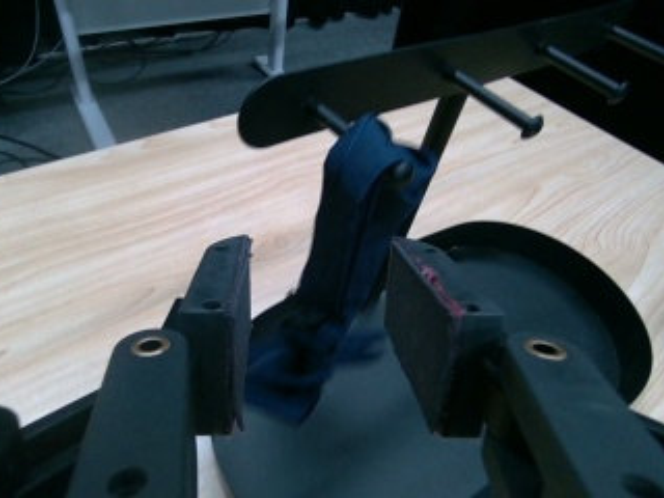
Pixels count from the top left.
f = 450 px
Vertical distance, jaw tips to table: 174 mm
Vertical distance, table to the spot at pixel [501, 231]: 25 mm
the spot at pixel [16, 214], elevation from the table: 0 mm
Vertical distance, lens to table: 262 mm
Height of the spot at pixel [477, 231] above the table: 23 mm
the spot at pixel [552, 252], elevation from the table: 23 mm
